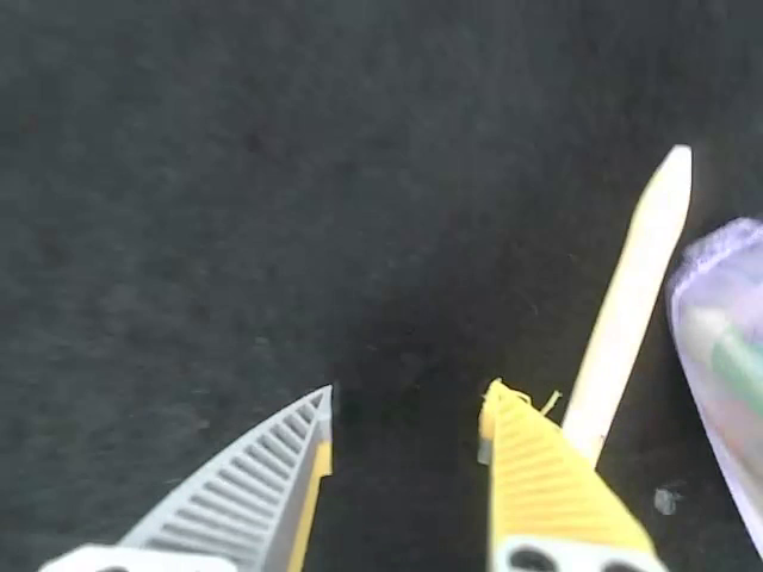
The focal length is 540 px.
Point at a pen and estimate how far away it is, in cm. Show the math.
Location: (626, 310)
Edge pixels: (607, 294), (652, 310)
Span in the image = sqrt((652 - 607)**2 + (310 - 294)**2) = 48 px
Real span ~ 1.3 cm
Distance = focal length * real span / span in the image = 540 * 1.3 / 48 = 14.6 cm
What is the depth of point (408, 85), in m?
0.134
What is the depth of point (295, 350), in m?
0.146
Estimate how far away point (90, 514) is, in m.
0.147
